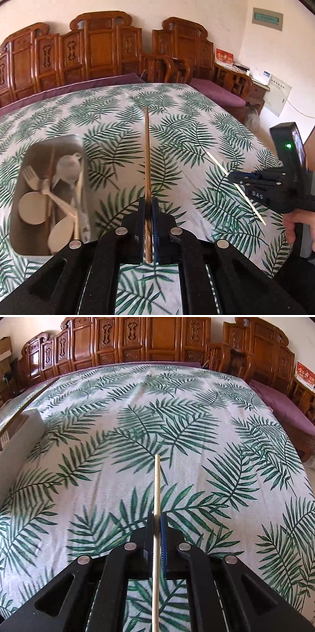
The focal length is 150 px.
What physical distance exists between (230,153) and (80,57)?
4.123 feet

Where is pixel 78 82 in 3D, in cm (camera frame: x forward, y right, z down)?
(98.6, -63.6, -63.0)

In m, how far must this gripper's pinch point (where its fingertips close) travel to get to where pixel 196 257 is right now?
0.08

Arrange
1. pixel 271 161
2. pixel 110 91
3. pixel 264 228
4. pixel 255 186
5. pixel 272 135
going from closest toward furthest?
pixel 272 135
pixel 255 186
pixel 264 228
pixel 271 161
pixel 110 91

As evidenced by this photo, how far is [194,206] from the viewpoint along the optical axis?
23.5 centimetres

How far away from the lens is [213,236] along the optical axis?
0.20 meters

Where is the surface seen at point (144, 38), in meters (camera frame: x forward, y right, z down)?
(1.026, -0.100, -1.077)

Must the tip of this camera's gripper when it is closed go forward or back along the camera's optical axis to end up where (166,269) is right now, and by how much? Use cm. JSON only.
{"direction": "forward", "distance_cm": 2.8}

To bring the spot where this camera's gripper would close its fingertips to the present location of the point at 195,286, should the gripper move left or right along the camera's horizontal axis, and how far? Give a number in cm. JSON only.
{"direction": "right", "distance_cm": 2.3}

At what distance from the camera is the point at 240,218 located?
0.730 feet

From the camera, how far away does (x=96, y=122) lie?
37.1 cm

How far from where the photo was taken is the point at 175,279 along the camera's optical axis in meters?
0.15

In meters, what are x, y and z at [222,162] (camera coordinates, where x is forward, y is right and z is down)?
(0.321, 0.149, 0.011)

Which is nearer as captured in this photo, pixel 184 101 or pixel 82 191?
pixel 82 191

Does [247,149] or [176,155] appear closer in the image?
[176,155]

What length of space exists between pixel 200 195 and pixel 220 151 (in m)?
0.15

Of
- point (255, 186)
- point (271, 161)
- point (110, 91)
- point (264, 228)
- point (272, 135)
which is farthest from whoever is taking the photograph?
point (110, 91)

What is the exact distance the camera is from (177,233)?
7.2 centimetres

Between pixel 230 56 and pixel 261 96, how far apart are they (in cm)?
59.2

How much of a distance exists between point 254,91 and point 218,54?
0.58 meters

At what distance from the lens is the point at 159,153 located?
0.31 metres

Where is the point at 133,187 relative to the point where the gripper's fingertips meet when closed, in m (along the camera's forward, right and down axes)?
(0.118, -0.032, 0.009)

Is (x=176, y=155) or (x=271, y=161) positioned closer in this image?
(x=176, y=155)

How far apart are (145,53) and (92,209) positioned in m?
1.25

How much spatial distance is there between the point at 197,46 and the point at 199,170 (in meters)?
1.51

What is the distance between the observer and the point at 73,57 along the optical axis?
33.84 inches

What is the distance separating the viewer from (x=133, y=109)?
440 mm
